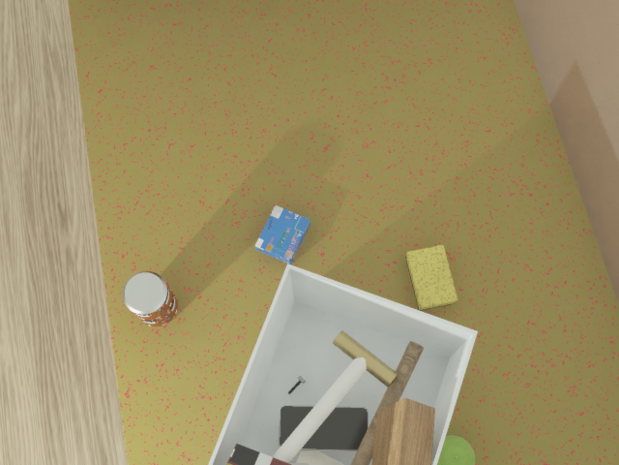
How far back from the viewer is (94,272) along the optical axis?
83.74 inches

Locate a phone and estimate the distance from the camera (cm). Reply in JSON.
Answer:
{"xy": [333, 431], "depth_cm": 123.8}

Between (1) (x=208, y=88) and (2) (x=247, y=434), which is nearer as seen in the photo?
(2) (x=247, y=434)

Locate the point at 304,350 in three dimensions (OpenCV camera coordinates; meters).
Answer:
(-0.009, 0.206, 1.345)

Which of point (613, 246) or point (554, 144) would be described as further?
point (554, 144)

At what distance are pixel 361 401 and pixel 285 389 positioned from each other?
0.430 feet

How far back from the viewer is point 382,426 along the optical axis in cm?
114.7

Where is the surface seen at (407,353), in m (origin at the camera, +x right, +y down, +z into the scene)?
(0.155, 0.190, 1.209)

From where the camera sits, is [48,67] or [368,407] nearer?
[368,407]

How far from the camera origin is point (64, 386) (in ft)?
6.658

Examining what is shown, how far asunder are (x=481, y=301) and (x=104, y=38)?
35.61 inches

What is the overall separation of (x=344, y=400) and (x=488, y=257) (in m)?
0.369

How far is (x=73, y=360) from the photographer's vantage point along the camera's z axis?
205.0 cm

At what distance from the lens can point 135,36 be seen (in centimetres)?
155.5

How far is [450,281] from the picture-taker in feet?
4.450

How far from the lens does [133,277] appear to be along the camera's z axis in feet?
4.200

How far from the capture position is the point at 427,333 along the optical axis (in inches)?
48.64

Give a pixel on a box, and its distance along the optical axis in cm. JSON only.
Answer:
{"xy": [282, 234], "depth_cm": 138.7}

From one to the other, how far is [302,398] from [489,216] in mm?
479
